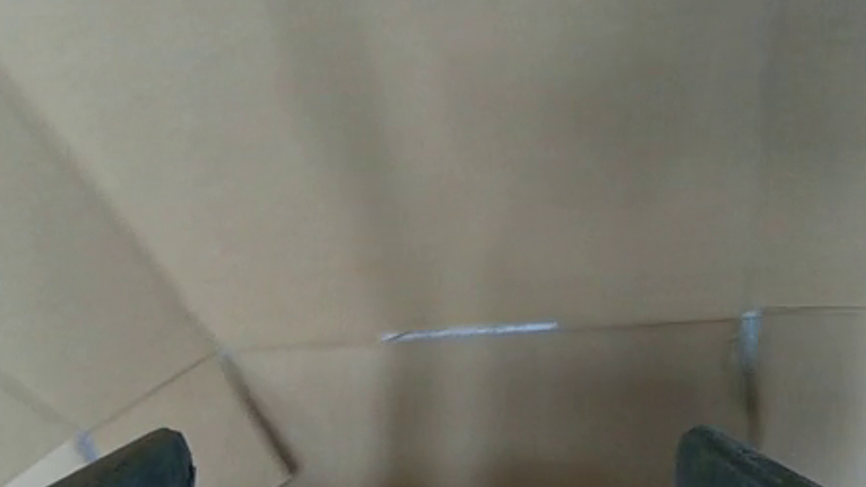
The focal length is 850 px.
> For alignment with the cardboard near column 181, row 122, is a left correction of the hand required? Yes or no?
Yes.
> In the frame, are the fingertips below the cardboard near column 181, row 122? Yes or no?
Yes.
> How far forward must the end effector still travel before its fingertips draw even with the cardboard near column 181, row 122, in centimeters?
8.8 centimeters.
